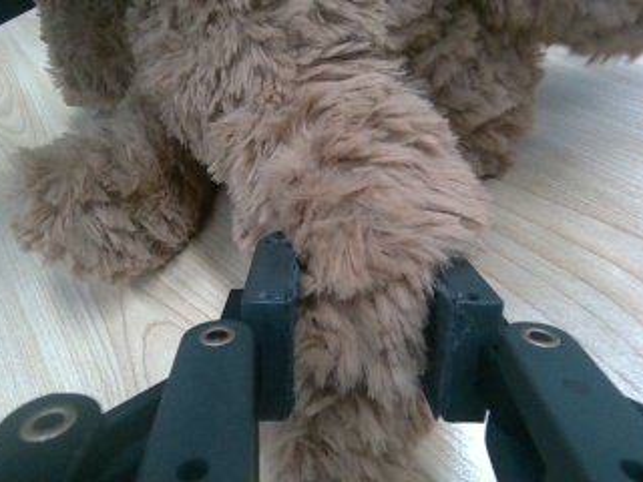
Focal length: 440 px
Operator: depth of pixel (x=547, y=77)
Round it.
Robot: 20 centimeters
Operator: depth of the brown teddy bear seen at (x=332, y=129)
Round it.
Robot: 10 centimeters
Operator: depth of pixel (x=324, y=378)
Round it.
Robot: 8 centimeters
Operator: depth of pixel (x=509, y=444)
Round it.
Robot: 7 centimeters
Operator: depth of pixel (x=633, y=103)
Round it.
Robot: 18 centimeters
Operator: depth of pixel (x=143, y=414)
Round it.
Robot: 6 centimeters
